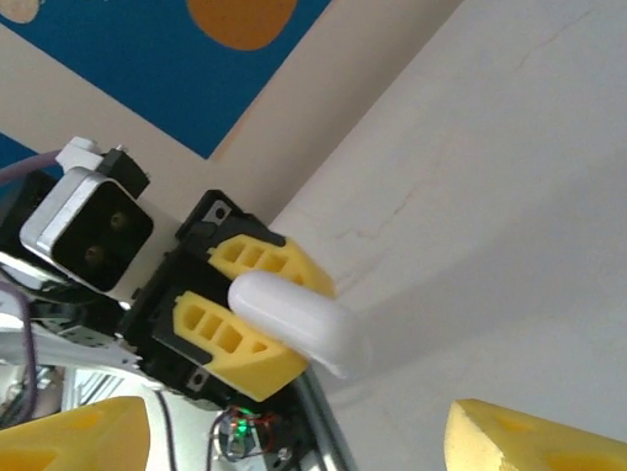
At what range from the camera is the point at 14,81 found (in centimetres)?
59.0

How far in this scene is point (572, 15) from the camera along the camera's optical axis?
1.748 ft

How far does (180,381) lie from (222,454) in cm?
40.0

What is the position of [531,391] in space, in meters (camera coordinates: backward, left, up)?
(-0.380, -0.169, -0.121)

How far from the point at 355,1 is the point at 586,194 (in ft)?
1.43

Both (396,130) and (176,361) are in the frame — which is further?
(396,130)

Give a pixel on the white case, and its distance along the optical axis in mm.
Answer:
(296, 317), 174 mm

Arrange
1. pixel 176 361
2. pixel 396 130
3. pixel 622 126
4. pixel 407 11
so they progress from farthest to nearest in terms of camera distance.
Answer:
pixel 407 11
pixel 396 130
pixel 622 126
pixel 176 361

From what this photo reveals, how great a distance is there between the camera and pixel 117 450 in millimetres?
76

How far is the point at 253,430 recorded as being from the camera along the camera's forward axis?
558 millimetres

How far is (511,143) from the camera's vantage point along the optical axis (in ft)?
1.67

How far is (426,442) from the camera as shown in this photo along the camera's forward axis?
419 millimetres

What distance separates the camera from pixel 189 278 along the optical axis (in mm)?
229

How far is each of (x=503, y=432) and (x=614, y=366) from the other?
0.34 m

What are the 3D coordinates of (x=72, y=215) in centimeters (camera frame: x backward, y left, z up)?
(-18.7, 9.6, 0.8)

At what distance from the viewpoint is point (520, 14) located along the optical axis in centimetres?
59.1

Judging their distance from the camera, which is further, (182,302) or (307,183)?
(307,183)

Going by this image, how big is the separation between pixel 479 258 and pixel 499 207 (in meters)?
0.06
